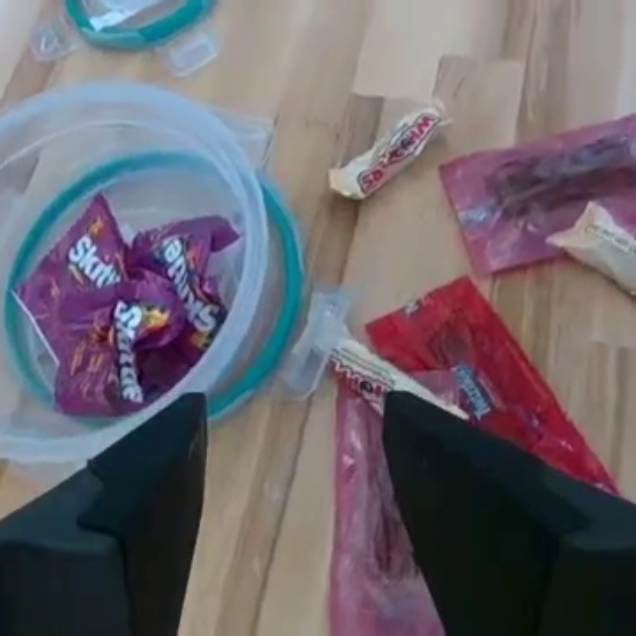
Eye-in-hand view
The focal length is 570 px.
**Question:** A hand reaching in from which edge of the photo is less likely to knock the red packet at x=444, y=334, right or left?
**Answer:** Left

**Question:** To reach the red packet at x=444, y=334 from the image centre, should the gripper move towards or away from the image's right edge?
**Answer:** Towards

